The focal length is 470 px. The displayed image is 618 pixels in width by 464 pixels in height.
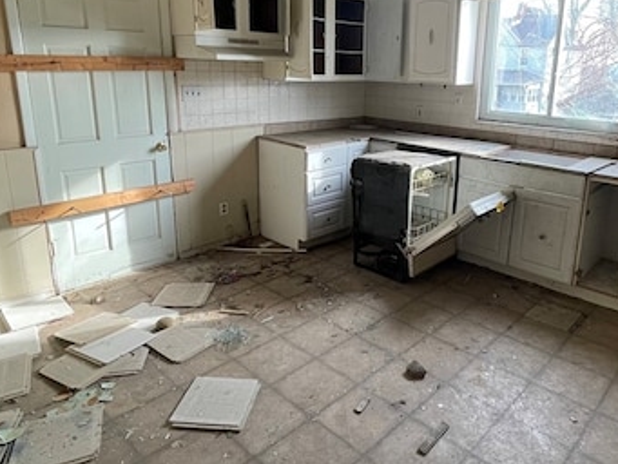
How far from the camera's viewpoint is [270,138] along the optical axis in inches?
158

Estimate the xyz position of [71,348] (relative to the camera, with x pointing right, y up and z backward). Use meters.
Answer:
(-1.25, -0.60, -2.82)

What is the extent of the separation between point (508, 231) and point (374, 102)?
6.96 feet

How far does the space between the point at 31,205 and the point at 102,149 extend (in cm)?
55

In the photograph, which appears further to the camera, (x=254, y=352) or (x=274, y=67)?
(x=274, y=67)

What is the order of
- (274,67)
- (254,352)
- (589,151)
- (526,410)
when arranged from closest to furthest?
(526,410)
(254,352)
(589,151)
(274,67)

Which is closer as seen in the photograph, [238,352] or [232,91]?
[238,352]

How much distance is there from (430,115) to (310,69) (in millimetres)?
1288

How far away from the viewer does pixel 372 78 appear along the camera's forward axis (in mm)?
4223

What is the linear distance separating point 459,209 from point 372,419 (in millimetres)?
1839

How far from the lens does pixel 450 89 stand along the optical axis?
4.02m

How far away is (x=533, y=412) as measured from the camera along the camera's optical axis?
2.20 m

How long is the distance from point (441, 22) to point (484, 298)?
2.25 m

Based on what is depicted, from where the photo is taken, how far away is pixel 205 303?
3.28 metres

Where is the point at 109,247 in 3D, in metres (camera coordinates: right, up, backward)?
(-1.39, -0.08, -3.62)

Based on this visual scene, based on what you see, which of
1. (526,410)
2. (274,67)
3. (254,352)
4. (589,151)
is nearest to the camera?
(526,410)

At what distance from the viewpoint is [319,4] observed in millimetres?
3637

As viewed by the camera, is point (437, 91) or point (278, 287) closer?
point (278, 287)

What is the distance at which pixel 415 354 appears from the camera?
2.65m

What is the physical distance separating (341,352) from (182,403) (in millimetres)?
839

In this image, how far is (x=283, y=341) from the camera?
9.26 feet

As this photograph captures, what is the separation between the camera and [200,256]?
4023 mm

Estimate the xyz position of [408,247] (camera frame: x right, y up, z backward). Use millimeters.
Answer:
(707, -90, -3206)
